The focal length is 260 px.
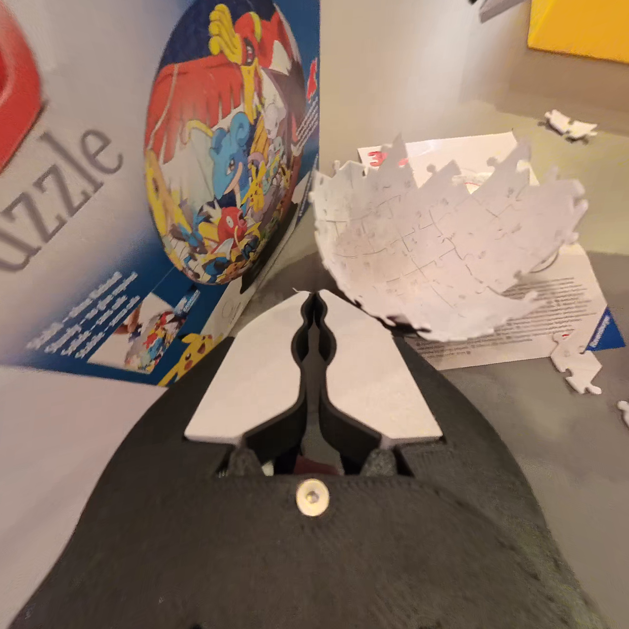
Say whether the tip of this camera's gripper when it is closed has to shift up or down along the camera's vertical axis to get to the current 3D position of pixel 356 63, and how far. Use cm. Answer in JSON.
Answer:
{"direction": "up", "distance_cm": 26.8}

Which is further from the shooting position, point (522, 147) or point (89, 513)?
point (522, 147)

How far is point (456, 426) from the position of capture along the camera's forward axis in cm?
6.5

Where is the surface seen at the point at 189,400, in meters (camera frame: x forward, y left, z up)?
(0.072, 0.034, -0.023)

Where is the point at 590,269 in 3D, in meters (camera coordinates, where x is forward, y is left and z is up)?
(0.202, -0.212, 0.034)

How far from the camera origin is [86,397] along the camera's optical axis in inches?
6.92

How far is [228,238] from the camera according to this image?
0.455 feet

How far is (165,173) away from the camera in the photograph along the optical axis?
3.52 inches

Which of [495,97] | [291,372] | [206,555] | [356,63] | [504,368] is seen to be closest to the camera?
[206,555]

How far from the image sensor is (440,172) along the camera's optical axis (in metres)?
0.161

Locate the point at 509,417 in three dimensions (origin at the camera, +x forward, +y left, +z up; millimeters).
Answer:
(168, -125, -65)

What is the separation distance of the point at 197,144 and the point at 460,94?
0.309 meters

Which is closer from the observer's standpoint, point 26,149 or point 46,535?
point 26,149

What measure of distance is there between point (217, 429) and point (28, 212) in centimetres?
6.7

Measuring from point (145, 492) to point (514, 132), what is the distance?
0.369 m

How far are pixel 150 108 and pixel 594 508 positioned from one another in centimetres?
27.8

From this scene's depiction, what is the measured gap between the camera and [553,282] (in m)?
0.199

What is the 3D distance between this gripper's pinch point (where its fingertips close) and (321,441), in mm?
93

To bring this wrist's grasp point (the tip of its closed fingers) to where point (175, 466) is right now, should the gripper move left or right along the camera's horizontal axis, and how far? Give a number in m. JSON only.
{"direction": "left", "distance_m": 0.030}

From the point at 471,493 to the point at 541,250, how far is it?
0.143 m

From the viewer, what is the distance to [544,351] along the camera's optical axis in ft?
0.596

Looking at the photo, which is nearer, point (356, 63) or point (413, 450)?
point (413, 450)

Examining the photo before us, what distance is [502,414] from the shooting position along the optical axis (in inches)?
6.65

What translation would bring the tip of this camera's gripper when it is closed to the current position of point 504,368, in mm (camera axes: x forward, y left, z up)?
(36, -129, -47)

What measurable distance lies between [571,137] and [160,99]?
0.351m

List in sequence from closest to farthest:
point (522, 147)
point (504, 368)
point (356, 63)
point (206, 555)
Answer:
1. point (206, 555)
2. point (522, 147)
3. point (504, 368)
4. point (356, 63)

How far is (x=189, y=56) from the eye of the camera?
0.262 ft
